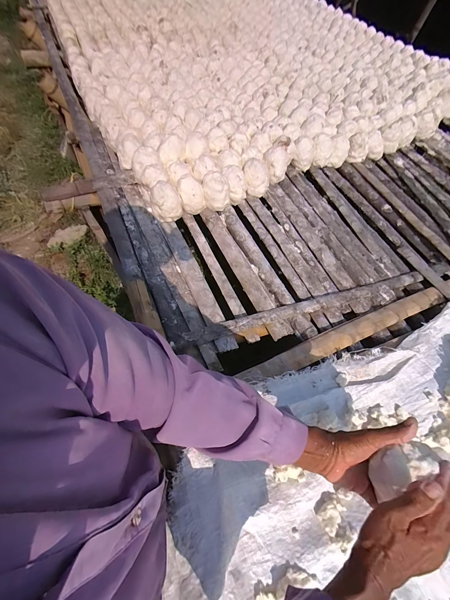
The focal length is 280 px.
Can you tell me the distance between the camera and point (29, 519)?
143 millimetres

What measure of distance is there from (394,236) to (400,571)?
0.828m

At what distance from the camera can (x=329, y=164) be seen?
39.95 inches

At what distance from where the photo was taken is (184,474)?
1.524 ft

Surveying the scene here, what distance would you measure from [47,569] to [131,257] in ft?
2.119

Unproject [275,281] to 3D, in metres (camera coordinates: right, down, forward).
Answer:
(0.134, -0.049, 0.738)

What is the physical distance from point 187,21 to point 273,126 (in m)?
1.133

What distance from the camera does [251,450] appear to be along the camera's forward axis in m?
0.347

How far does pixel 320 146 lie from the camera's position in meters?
0.962

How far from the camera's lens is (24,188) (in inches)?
63.03

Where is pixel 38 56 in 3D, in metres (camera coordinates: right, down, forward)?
(-0.835, -1.090, 1.231)

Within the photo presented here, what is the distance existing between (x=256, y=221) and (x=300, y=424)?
640mm

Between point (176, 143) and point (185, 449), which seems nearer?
point (185, 449)

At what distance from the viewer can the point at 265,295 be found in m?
0.714

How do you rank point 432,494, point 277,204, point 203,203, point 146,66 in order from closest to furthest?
point 432,494, point 203,203, point 277,204, point 146,66

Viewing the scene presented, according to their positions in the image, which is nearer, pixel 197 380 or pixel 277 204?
pixel 197 380

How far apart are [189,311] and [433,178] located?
106.0 cm

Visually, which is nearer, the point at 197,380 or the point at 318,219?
the point at 197,380

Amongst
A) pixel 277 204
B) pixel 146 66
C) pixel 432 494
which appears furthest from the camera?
pixel 146 66

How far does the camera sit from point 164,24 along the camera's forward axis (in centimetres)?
144.4

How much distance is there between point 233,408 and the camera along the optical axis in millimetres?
349

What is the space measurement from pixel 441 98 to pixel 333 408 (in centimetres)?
138.3

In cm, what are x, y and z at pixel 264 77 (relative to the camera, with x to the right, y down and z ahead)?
(18.0, -100.3, 124.2)
